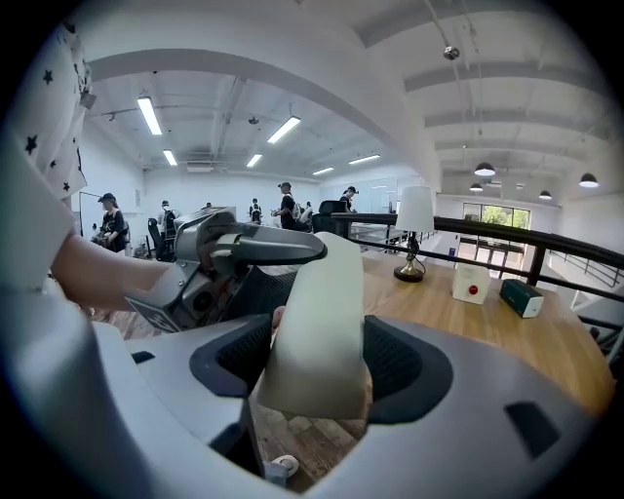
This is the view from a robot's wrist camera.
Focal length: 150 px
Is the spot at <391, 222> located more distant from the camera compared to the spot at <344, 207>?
no
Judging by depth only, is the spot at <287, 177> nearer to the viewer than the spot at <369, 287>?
no
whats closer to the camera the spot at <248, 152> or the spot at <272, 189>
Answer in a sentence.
The spot at <248, 152> and the spot at <272, 189> differ in depth, and the closer of them is the spot at <248, 152>.
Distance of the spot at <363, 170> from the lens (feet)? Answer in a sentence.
The spot at <363, 170> appears at a camera distance of 17.9ft.
